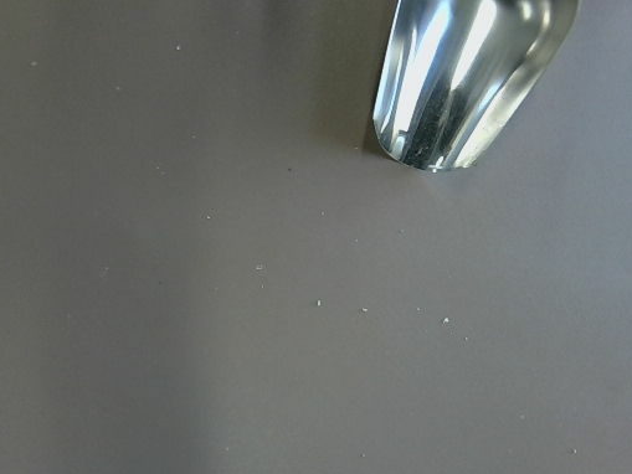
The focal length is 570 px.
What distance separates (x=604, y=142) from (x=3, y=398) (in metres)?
0.400

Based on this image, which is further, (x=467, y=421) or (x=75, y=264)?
(x=467, y=421)

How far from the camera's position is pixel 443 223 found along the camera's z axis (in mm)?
358

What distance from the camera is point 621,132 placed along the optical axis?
0.365 metres

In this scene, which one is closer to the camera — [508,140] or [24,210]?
[24,210]

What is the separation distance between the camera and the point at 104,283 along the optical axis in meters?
0.342

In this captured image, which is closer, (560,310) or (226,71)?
(226,71)

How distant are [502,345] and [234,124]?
21.6cm

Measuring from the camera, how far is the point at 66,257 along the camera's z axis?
33.9 centimetres

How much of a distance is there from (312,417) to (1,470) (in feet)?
0.618

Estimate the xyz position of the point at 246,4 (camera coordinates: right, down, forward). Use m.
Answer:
(-0.041, -0.139, 0.341)

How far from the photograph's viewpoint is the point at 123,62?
337 mm

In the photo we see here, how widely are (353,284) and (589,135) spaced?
0.176 m

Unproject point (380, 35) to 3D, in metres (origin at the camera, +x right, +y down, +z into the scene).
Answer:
(0.039, -0.123, 0.349)

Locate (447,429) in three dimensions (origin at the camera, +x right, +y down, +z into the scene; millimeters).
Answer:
(83, 122, 364)

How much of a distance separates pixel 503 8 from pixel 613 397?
10.00 inches

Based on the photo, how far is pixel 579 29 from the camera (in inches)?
14.11

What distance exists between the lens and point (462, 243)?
360 mm

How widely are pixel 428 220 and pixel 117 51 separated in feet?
0.697

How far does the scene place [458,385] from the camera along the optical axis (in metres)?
0.363

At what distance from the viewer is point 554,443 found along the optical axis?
14.60 inches
